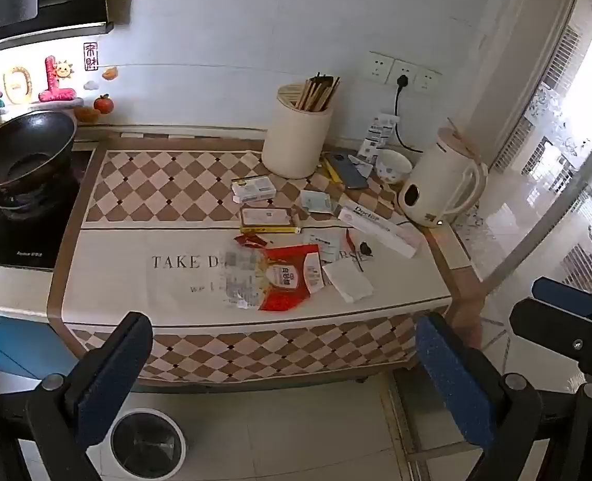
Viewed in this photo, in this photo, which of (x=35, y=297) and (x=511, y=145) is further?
(x=511, y=145)

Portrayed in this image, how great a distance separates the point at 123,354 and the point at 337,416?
126.1 cm

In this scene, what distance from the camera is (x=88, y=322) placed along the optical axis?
452mm

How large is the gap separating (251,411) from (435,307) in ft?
2.620

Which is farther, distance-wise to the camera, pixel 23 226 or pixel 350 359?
pixel 350 359

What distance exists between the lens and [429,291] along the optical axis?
0.670 metres

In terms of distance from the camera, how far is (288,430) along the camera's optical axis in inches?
41.46

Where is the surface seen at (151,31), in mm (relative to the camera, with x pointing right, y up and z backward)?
(-338, 490, -569)

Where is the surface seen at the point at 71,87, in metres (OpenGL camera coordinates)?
(-0.595, 0.400, -0.609)

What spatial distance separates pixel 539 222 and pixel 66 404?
917mm

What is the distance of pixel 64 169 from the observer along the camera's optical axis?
1.832 feet

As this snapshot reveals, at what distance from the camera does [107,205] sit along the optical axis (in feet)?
2.014

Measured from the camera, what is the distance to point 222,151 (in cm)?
82.7

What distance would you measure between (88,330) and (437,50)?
1.086 m

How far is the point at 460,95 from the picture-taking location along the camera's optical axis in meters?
0.811

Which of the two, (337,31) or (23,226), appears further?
(337,31)

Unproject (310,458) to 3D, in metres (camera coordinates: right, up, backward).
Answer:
(0.064, -0.831, -0.997)

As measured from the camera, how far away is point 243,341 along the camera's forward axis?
1.855 ft

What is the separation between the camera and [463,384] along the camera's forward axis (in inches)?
2.92

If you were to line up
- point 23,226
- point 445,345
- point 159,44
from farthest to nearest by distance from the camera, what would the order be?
1. point 159,44
2. point 23,226
3. point 445,345

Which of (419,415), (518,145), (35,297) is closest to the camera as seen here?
(35,297)

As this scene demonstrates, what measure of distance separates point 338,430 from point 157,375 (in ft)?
2.622

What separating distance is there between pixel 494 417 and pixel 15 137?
926mm
